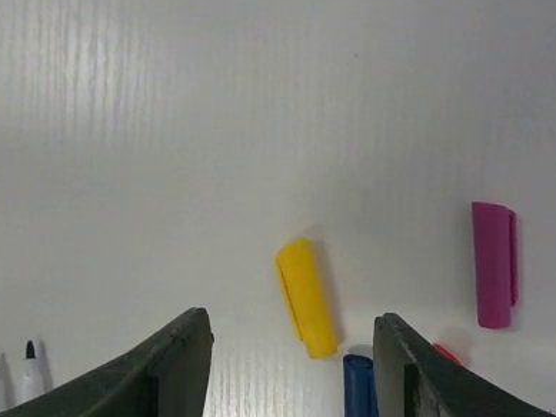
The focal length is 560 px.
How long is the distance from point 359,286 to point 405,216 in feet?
0.095

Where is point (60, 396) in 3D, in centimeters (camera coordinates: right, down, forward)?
(-3.4, 2.9, 8.7)

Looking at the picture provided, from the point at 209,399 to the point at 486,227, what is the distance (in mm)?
117

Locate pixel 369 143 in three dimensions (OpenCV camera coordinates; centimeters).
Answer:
(3.2, -2.2, 19.4)

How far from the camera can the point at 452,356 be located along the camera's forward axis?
0.611 feet

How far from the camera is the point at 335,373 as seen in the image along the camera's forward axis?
0.197 m

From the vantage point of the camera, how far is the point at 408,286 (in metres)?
0.191

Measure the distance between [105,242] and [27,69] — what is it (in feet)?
0.234

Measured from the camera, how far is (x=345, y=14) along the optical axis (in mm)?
195

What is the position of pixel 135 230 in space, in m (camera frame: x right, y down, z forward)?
(-0.053, 0.009, 0.213)

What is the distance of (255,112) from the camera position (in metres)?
0.202

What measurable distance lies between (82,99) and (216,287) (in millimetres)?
86

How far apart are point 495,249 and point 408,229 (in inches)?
1.17

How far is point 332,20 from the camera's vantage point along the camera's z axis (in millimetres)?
196

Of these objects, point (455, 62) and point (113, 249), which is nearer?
point (455, 62)

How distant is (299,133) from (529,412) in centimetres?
13.8

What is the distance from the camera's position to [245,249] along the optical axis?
0.204 metres

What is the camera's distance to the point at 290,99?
0.200 metres

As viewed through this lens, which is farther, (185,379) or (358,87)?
(358,87)

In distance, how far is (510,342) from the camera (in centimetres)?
18.4

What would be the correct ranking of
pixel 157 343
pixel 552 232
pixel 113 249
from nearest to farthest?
1. pixel 157 343
2. pixel 552 232
3. pixel 113 249

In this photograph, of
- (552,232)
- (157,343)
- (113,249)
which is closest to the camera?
(157,343)

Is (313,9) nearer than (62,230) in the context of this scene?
Yes
